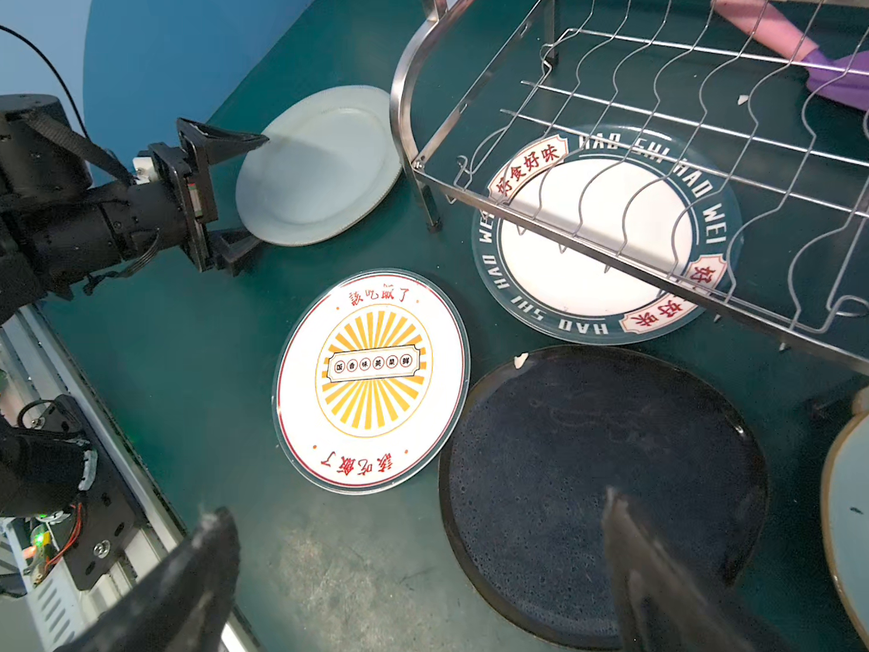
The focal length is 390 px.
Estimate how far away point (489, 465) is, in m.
0.288
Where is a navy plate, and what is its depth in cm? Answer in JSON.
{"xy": [574, 476], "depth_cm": 27.1}
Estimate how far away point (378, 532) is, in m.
0.298
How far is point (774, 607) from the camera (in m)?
0.220
